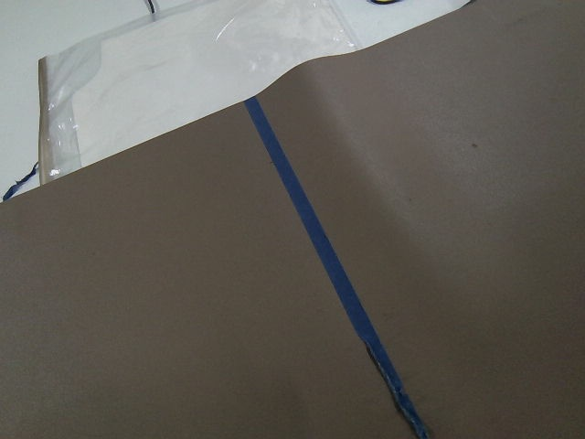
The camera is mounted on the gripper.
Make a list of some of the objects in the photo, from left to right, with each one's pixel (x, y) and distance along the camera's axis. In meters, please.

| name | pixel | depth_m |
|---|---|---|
| clear plastic bag | [116, 91] | 0.501 |
| blue tape strip | [337, 275] | 0.260 |

